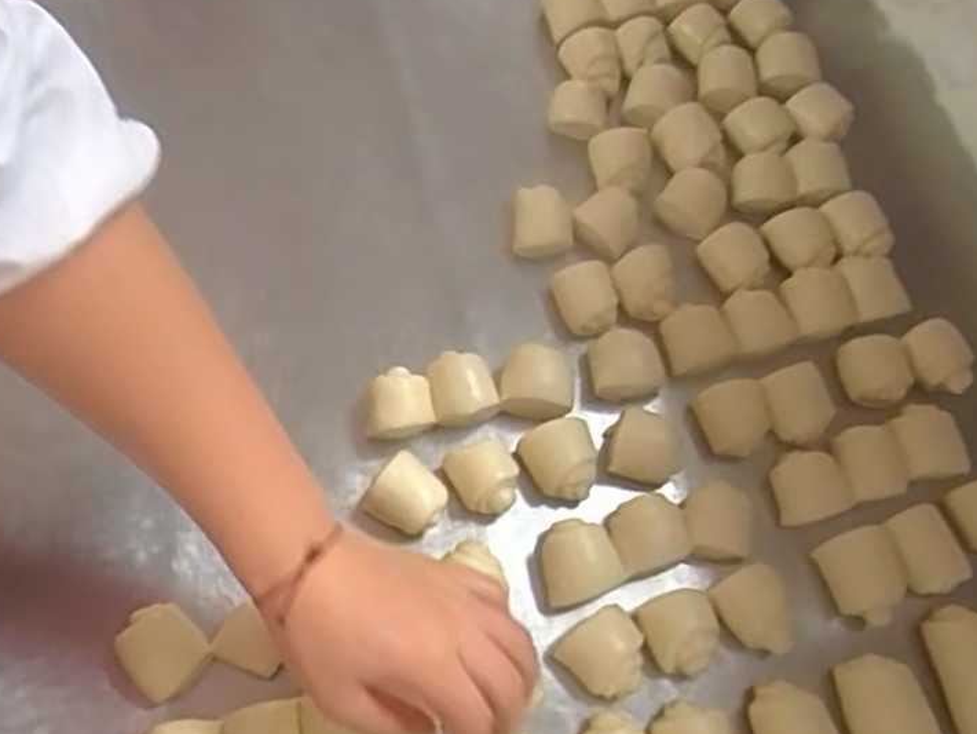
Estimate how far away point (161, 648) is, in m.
0.464
